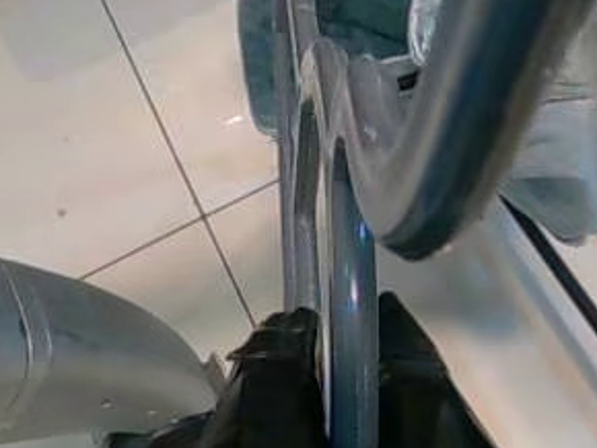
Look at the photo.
the surface at [33, 274] camera range = 43.2 centimetres
the surface at [149, 200] / the surface at [33, 274] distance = 63.7 centimetres
the surface at [563, 46] depth (from camera) = 6.3 centimetres
